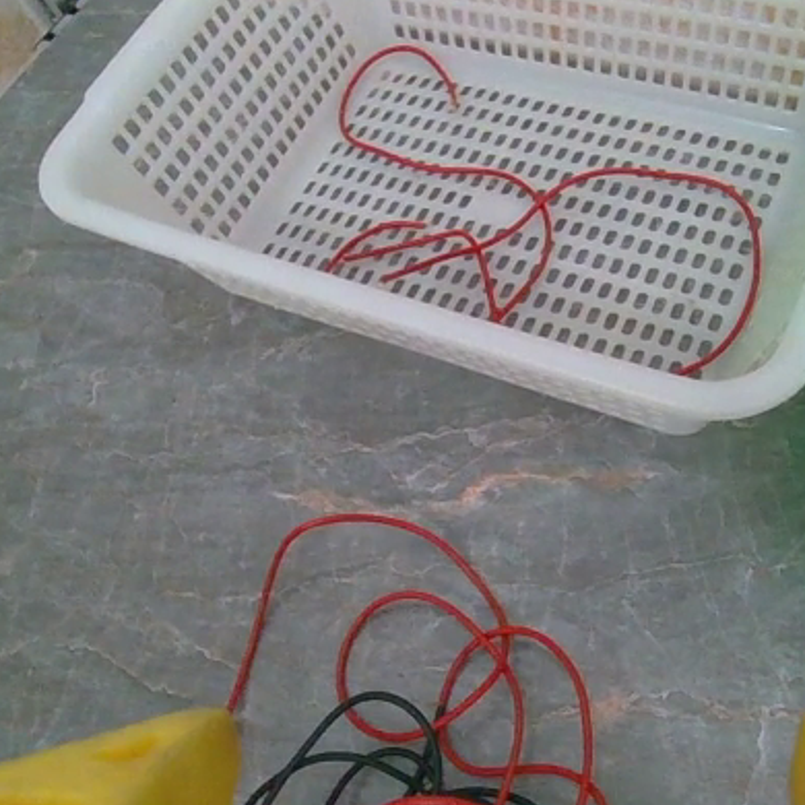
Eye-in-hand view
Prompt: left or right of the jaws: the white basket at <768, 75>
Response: right

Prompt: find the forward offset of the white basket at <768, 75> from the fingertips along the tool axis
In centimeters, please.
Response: 39.0

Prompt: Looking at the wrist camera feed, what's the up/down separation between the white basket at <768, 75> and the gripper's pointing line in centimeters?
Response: up: 6.3

